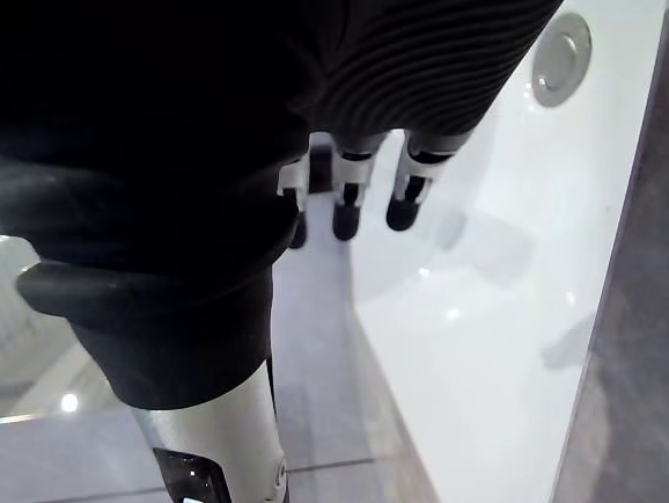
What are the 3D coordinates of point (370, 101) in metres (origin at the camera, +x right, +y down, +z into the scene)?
(0.008, -0.034, 0.082)

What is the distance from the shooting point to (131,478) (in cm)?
59.5

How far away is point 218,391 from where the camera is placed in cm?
6.3

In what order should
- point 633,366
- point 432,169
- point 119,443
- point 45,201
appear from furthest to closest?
1. point 119,443
2. point 633,366
3. point 432,169
4. point 45,201

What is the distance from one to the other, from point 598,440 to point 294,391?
46.5cm

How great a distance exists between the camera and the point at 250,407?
0.068m

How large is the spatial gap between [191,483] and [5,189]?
6.1cm

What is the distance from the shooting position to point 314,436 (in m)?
0.614

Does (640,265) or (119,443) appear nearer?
(640,265)

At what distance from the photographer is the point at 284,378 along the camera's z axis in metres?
0.566

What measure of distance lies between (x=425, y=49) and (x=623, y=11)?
0.622 feet

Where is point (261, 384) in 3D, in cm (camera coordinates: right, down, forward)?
(-1.5, 2.8, 7.1)

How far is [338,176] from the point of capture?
15.2cm

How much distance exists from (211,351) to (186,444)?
20 millimetres

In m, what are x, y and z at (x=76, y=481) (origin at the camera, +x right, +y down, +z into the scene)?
(-0.465, 0.415, 0.586)

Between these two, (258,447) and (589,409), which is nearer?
(258,447)

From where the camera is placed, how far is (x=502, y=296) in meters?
0.271

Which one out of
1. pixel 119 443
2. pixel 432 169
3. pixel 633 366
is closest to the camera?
pixel 432 169

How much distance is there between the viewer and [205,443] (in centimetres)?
6.5

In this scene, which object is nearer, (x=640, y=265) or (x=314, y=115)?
(x=314, y=115)

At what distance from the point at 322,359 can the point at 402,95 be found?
1.721ft

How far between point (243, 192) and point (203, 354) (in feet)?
0.095

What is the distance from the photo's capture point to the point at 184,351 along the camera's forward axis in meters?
0.058
